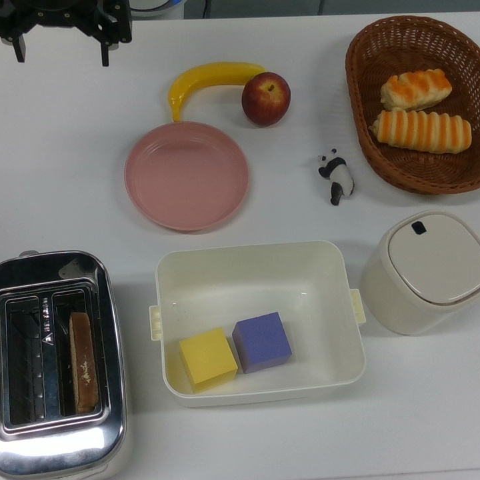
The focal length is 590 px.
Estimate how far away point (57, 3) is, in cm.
54.3
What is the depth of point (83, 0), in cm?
57.4
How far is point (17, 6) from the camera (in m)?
0.581
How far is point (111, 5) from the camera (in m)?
0.579
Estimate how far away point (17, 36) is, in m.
0.620
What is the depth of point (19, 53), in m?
0.648
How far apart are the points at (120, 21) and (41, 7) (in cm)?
8.6
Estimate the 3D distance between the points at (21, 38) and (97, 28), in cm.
9.5
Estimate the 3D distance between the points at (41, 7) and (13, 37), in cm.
8.9
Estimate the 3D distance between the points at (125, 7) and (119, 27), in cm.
2.0
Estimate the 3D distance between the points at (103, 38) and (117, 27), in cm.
2.3
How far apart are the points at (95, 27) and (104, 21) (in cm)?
2.4
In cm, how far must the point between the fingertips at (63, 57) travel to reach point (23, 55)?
4.4
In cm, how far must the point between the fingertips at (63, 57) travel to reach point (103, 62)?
4.8
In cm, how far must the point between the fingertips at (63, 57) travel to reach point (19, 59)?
4.8
